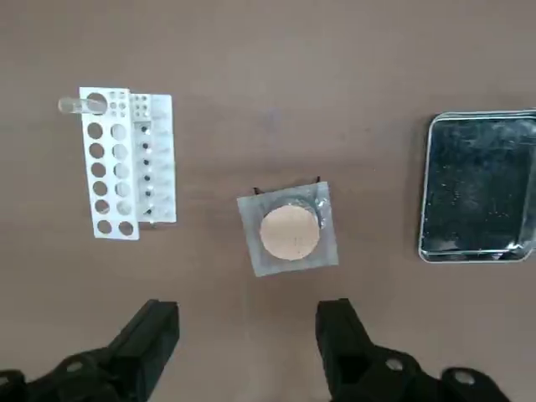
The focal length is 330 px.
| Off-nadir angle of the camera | 14° |
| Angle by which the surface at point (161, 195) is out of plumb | 86° |
